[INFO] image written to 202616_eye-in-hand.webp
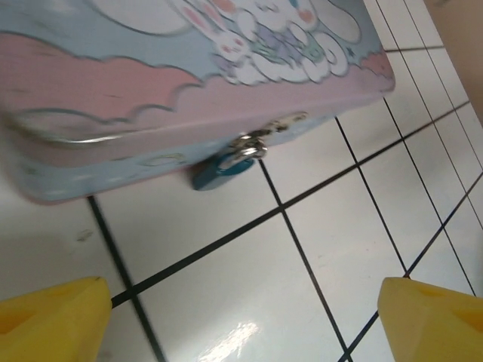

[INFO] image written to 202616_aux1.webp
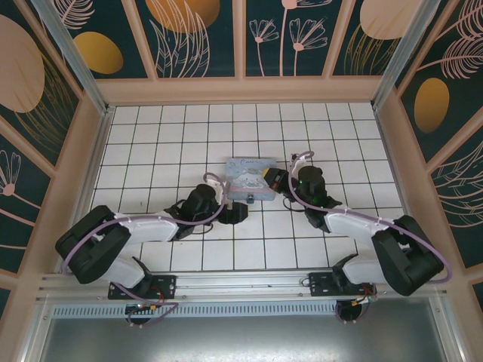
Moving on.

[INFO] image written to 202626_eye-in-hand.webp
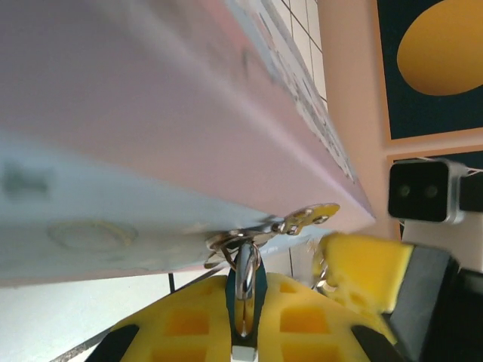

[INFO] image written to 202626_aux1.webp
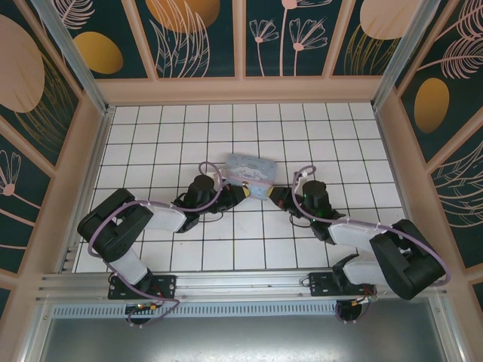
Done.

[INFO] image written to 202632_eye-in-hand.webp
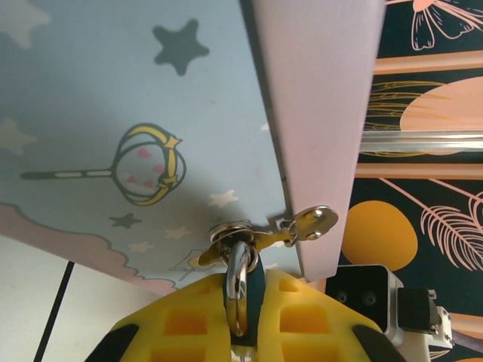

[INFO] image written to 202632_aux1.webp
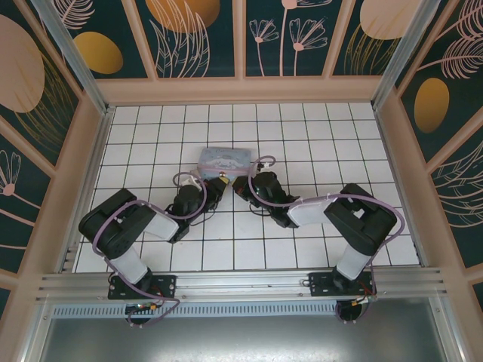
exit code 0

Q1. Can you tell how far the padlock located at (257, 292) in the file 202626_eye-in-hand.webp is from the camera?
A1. Close to 7.8 cm.

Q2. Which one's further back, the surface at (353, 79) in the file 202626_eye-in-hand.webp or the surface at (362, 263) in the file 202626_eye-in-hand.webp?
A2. The surface at (353, 79) in the file 202626_eye-in-hand.webp, by depth.

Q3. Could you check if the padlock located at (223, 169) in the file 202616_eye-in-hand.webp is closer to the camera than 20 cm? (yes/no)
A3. Yes

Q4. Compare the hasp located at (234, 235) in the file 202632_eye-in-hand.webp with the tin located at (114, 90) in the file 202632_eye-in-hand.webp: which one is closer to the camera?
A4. The tin is nearer.

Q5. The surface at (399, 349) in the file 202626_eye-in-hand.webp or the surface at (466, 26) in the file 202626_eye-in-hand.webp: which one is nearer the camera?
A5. The closer one is the surface at (399, 349) in the file 202626_eye-in-hand.webp.

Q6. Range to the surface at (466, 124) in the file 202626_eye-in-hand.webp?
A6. I'd estimate 54.7 cm.

